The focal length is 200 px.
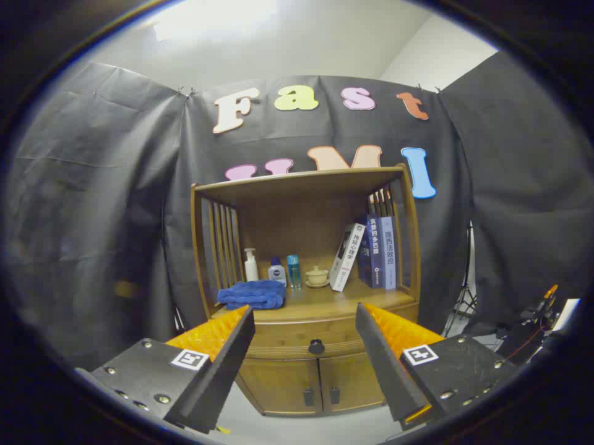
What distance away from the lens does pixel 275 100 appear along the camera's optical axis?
3.241ft

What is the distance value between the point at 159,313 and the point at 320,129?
1.269 metres

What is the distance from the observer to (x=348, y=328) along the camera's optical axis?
16.33 inches

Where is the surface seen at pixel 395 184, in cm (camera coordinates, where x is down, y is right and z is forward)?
(-14.3, 31.2, 58.7)

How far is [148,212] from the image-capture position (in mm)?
719

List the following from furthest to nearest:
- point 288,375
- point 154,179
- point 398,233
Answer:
point 154,179 > point 398,233 > point 288,375

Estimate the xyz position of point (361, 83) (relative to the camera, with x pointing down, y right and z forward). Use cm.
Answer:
(-109.5, 41.6, 100.2)

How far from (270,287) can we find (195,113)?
124.9 centimetres

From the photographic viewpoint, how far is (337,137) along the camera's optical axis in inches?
36.19

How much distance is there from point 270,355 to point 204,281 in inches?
10.88

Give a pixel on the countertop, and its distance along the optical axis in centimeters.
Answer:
[331, 297], 56.5 centimeters

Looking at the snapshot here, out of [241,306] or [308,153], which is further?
[308,153]

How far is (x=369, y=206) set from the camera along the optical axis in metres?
0.779

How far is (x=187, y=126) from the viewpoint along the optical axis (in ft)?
3.103

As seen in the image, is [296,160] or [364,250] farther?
[296,160]

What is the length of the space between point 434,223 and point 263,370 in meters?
1.022

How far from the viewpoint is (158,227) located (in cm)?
77.5

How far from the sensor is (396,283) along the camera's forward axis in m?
0.550
